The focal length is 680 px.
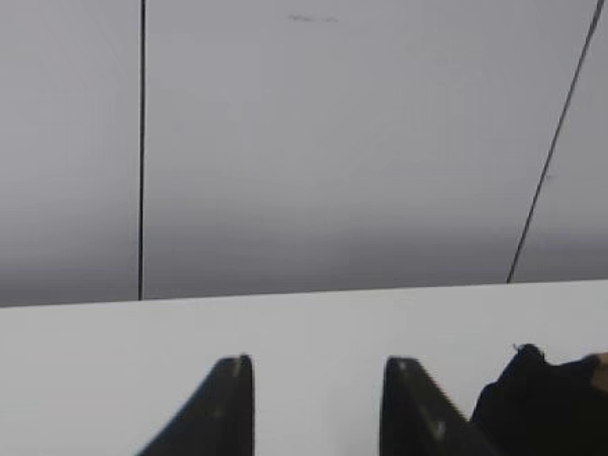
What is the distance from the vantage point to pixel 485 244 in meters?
0.689

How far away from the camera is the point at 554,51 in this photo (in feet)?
1.966

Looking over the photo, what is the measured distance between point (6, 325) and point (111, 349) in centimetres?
8.3

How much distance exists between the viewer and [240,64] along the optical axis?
21.08 inches

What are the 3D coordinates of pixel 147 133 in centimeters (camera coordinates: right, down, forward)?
(-12.5, -7.5, 54.6)

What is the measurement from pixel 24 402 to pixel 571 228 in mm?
536

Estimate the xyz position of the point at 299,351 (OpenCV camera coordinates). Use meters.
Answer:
(-0.003, 0.094, 0.519)

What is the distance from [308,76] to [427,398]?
478mm

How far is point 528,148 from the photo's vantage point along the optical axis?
2.111ft

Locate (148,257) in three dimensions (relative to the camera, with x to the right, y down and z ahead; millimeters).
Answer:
(-137, 26, 602)

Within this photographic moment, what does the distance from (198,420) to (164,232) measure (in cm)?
51.3

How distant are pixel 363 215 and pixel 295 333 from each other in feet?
0.495

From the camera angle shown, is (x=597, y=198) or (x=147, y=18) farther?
(x=597, y=198)

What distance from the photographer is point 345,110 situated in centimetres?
57.8

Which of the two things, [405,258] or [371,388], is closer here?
[371,388]

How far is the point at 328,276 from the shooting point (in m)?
0.661

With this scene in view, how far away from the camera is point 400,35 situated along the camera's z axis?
1.826 feet

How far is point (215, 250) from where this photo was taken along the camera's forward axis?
0.615 m

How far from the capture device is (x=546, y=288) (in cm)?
62.4

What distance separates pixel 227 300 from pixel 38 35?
245 mm
